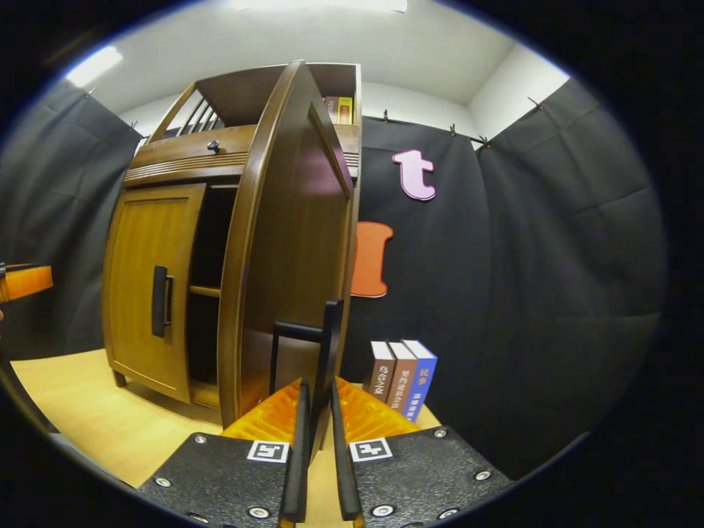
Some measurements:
- point (441, 417) vs point (163, 163) closest: point (163, 163)
- point (126, 207)-point (401, 297) closer to camera: point (126, 207)
- direct distance point (401, 297)–point (457, 273) (millimetres): 269
- distance from camera to point (488, 229) (millimetres): 933
- point (226, 156) distance from viewpoint (millimetres): 374
